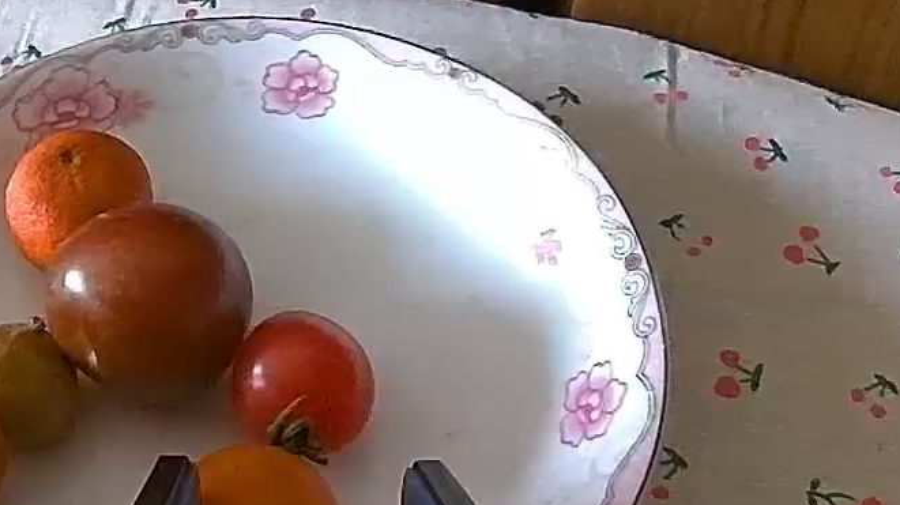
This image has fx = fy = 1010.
Which way in the image should the brown fruit seen at (x=150, y=296) be dragged so it ends up nearer the red tomato seen at (x=301, y=381), right or left?

right

Would tapping the red tomato seen at (x=301, y=381) from the left move it closer to the middle of the image?

yes

